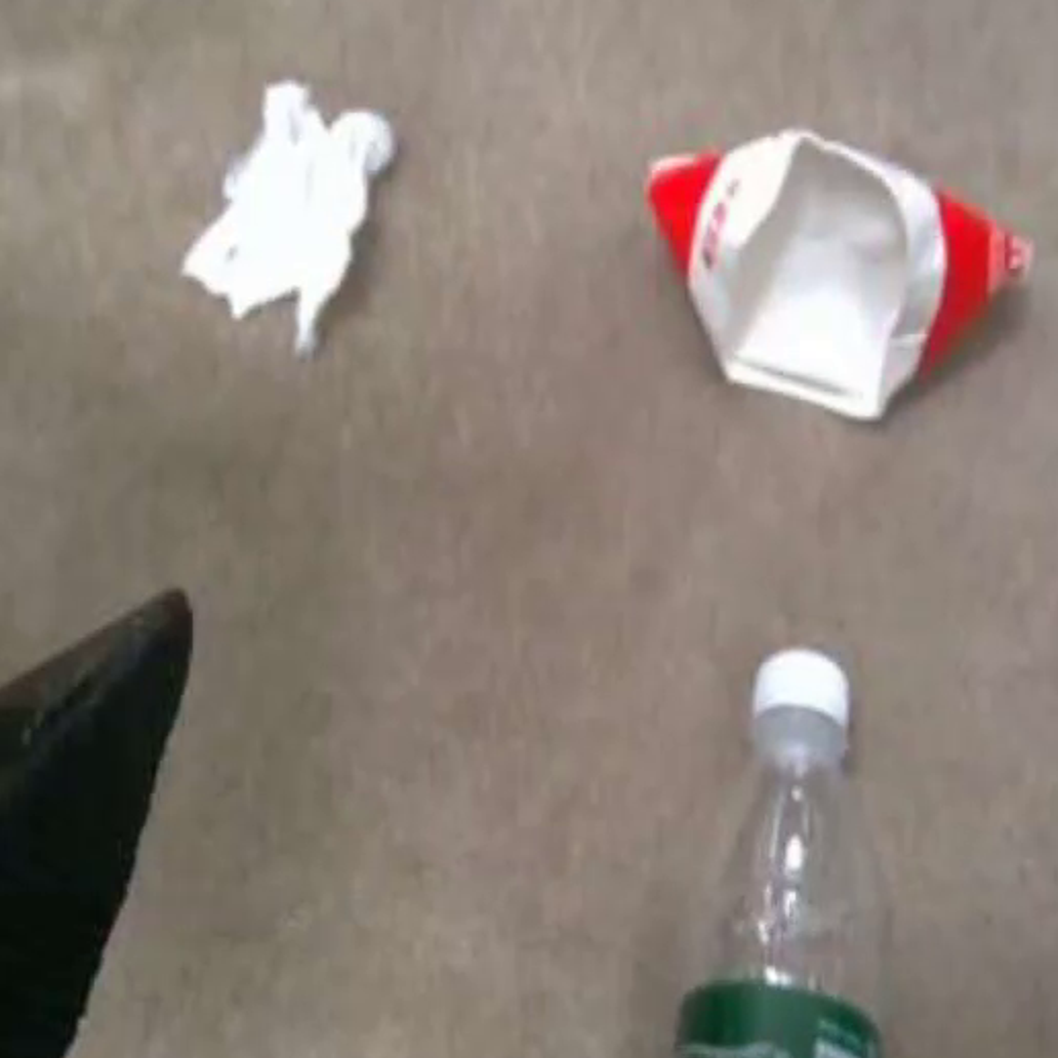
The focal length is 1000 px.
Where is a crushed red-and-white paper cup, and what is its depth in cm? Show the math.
Pixel: (835, 267)
Edge pixels: (654, 214), (967, 327)
Size in pixels = √((967 − 654)² + (327 − 214)²) = 333 px
Physical size ≈ 11.4 cm
Depth = focal length × physical size ÷ size in pixels = 1000 × 11.4 ÷ 333 = 34.2 cm
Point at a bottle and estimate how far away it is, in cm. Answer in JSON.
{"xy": [794, 954], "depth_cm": 27.7}
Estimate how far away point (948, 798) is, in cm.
29.5
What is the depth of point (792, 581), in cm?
32.6
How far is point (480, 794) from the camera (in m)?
0.303
